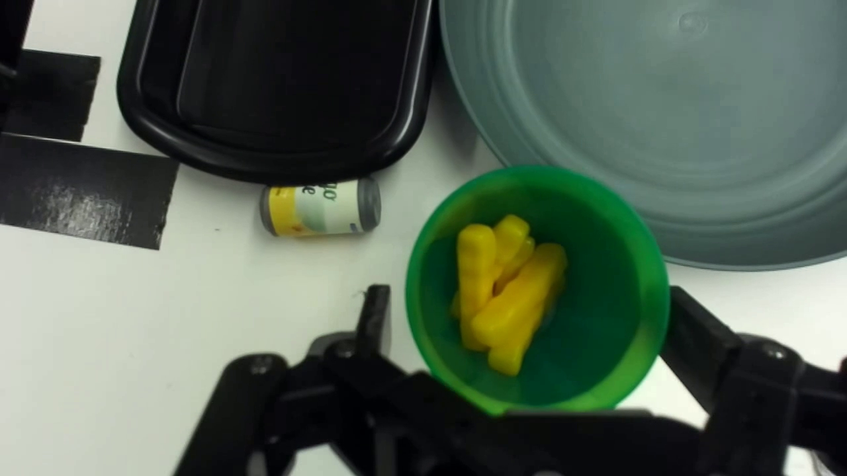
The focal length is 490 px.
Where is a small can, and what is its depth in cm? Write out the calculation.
Position in the image: (320, 209)
Edge pixels: (261, 215), (381, 204)
Size in the image = √((381 - 261)² + (215 - 204)²) = 121 px
Real size ≈ 5.6 cm
Depth = focal length × real size / size in the image = 490 × 5.6 / 121 = 22.7 cm
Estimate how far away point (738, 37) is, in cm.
24.4
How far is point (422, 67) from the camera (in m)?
0.221
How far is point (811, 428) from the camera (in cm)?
11.3
